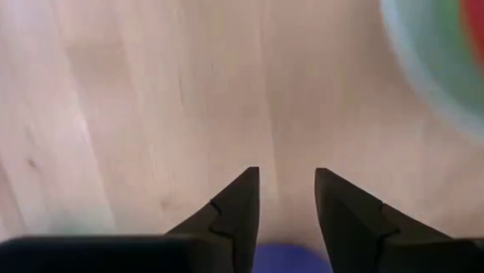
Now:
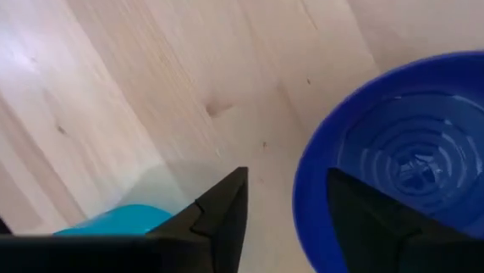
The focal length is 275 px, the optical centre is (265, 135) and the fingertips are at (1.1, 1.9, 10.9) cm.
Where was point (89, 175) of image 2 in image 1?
[44, 203]
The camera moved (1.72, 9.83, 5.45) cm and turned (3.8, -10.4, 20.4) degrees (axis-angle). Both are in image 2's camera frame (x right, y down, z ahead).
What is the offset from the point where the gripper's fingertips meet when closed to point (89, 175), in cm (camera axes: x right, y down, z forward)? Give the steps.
Same point in image 1: (44, 203)
Lens distortion: small
Corrected for the turn = (44, 203) rotated by (-3.8, 10.4, -20.4) degrees = (147, 273)
Parallax in y = 273 − 175 = 98 px
Pixels from centre = 273 − 135 = 138 px
Depth = (focal length × move down − pixels from centre × move ahead) ÷ parallax = (275 × 9.83 − 138 × 5.45) ÷ 98 = (2703.25 − 752.1) ÷ 98 = 1951.15 ÷ 98 = 19.9 cm
Right of the camera ≈ -12.9 cm
Down from the camera ≈ 2.9 cm
Offset = (right, down, depth) − fingertips = (-12.9, 2.9, 19.9) − (1.1, 1.9, 10.9) = (-14.0, 1.0, 9.0) cm
Between the fingers? no
